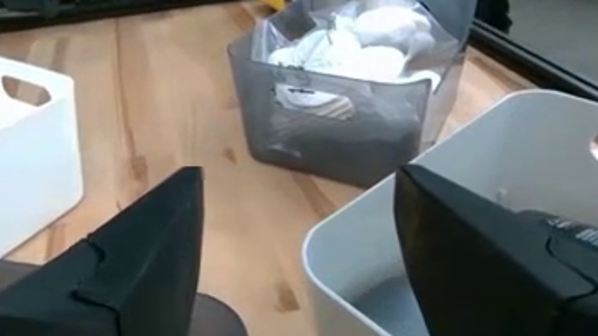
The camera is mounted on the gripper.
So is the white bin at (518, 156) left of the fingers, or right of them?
right
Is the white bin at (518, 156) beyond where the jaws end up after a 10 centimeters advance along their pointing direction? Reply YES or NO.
YES
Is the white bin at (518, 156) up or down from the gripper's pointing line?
down
